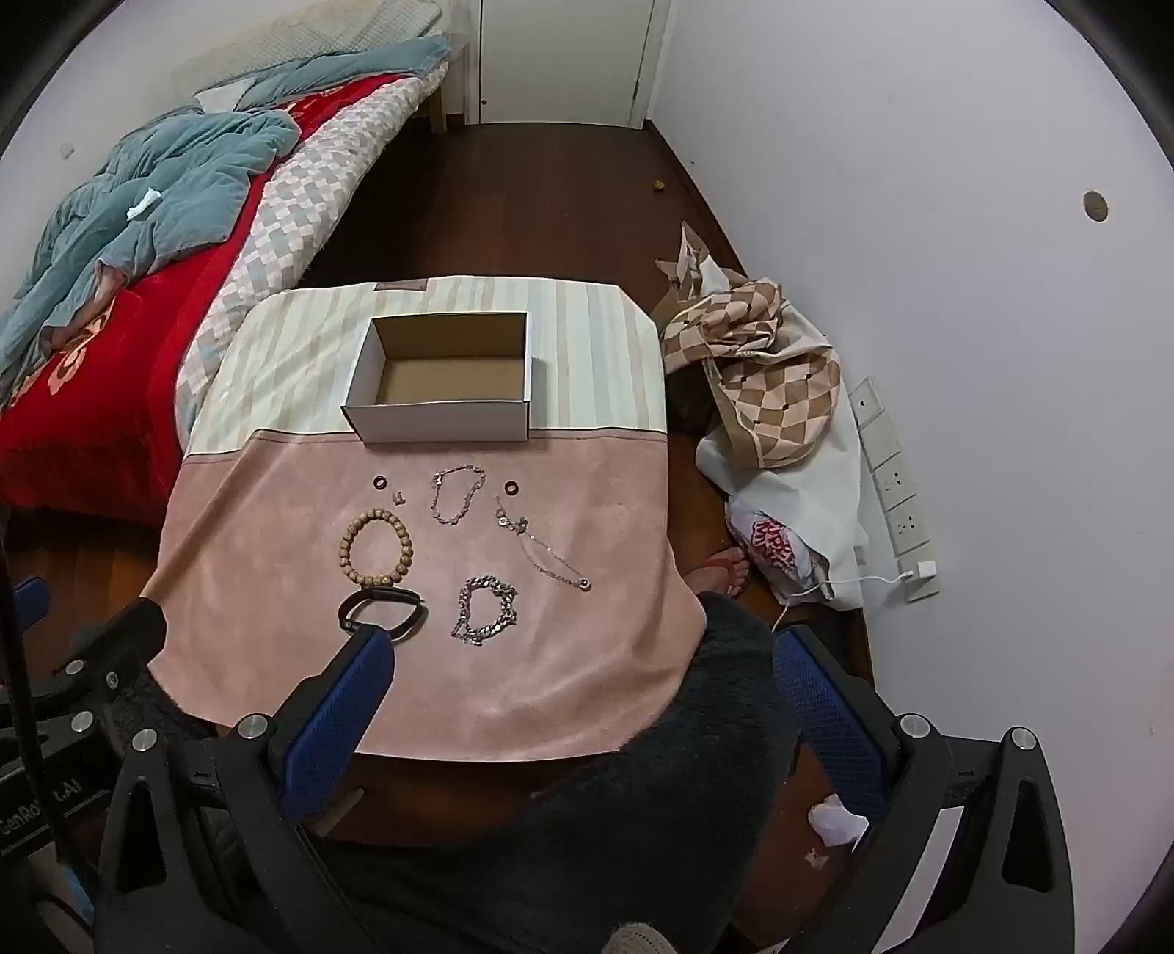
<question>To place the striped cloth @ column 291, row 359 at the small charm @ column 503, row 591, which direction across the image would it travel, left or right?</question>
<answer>right</answer>
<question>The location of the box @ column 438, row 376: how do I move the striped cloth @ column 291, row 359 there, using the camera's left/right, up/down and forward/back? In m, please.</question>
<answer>0.201 m to the right / 0.037 m down / 0.016 m forward</answer>
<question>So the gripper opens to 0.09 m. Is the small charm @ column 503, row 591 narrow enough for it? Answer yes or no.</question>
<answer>yes</answer>
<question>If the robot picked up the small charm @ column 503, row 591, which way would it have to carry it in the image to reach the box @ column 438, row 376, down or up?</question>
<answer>up</answer>
